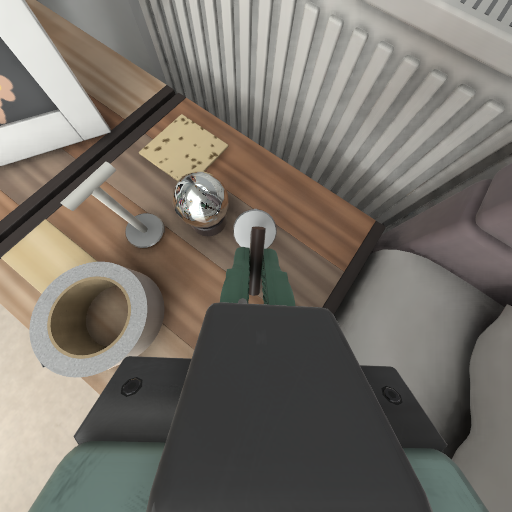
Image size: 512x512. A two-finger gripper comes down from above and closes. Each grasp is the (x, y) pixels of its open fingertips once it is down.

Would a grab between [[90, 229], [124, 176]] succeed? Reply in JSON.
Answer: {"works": true}

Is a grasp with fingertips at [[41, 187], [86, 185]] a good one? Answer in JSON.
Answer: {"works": false, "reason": "misses"}

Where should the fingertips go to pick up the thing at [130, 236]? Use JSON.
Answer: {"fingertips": [[78, 227], [136, 176]]}

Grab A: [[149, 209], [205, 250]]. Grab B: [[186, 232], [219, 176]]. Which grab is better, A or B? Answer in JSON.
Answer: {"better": "B", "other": "misses"}

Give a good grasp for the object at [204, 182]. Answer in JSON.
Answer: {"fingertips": [[167, 215], [236, 192]]}

